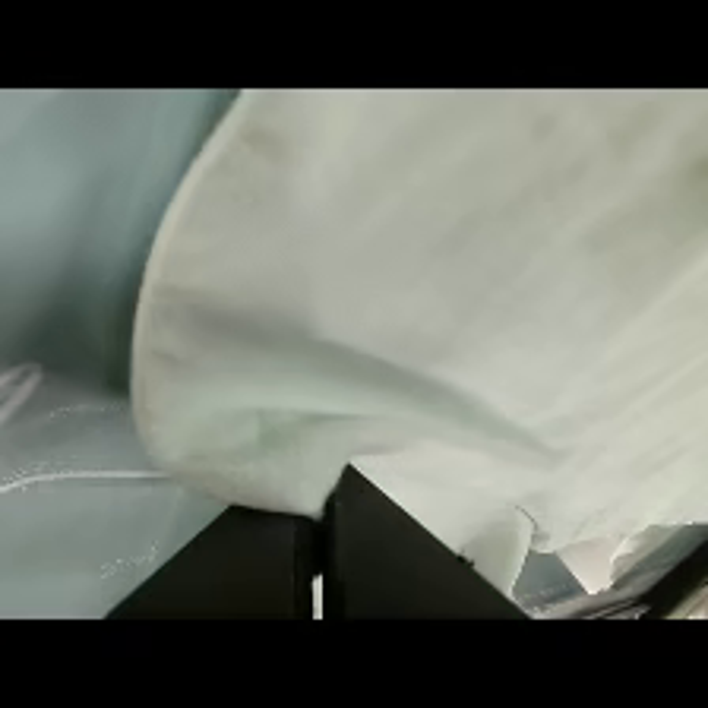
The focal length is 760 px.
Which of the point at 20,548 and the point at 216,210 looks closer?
the point at 216,210

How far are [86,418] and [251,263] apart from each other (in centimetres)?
4.3

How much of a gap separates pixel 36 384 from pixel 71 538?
52mm

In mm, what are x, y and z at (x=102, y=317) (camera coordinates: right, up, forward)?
(-38, 8, 127)

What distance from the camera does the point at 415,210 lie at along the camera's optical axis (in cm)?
14.7

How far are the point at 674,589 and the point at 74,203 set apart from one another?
2.738 feet

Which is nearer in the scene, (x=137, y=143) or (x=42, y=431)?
(x=137, y=143)

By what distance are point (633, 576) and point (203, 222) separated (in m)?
0.652

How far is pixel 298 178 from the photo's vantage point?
0.127 m

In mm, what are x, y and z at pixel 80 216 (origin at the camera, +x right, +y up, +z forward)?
(-36, 22, 111)

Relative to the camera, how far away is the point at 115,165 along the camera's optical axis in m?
0.108

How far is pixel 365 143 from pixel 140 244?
41 millimetres

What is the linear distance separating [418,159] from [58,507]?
0.101 m

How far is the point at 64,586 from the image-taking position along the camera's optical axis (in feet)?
0.590

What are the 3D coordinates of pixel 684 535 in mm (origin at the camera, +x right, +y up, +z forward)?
(305, -146, 653)

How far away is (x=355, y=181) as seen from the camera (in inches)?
5.27

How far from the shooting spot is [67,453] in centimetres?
14.7

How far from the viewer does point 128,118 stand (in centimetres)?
10.4

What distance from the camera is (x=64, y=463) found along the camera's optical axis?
0.149m

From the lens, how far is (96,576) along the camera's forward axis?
0.604 feet

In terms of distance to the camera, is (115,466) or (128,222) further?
(115,466)
